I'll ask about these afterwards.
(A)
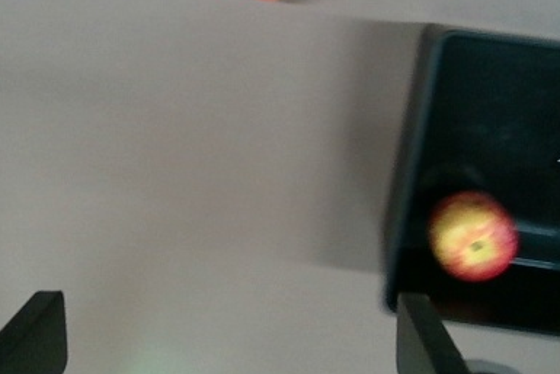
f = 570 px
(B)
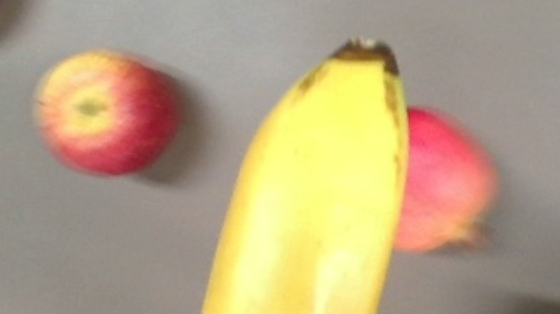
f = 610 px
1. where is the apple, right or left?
left
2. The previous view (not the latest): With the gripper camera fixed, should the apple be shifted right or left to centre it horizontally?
left
